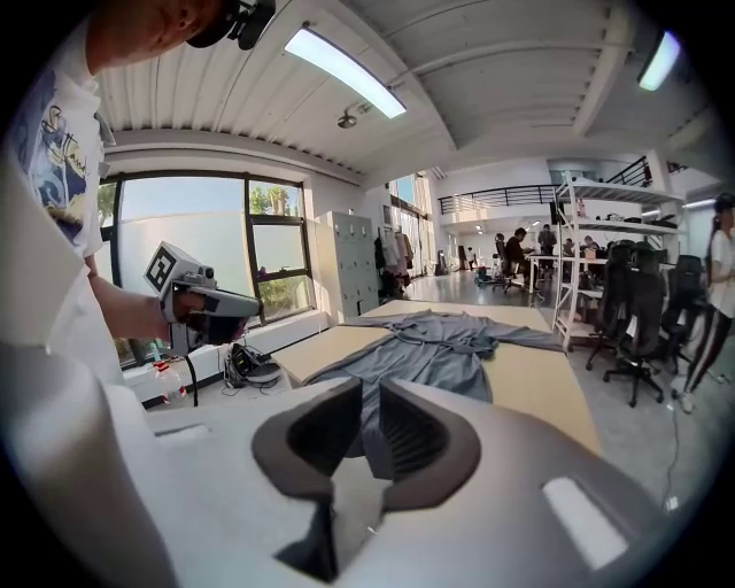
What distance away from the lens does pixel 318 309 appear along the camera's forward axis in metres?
2.854

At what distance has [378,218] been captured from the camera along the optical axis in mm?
3746

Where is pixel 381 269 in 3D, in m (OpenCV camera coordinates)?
(0.266, -0.552, 3.716)

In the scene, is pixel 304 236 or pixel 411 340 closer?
pixel 411 340

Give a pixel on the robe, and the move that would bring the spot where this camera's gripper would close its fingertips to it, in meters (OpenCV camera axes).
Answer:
[430, 346], offset (0.230, 0.137, 0.498)

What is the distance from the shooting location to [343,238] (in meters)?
2.427

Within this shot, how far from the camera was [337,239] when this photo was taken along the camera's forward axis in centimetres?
232.6

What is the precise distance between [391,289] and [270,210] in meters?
2.745

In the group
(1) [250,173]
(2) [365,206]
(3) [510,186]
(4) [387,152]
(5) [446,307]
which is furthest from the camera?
(3) [510,186]

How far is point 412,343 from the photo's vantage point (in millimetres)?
640

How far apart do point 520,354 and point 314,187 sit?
10.137 feet

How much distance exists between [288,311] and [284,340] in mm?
555

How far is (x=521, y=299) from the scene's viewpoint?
2460mm

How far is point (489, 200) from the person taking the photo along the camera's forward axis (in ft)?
17.715

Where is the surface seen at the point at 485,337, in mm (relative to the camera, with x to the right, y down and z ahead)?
(420, 154, 552)

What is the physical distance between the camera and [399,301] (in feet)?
4.374

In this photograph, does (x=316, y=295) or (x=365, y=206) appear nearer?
(x=316, y=295)

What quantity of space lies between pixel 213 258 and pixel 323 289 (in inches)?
63.32
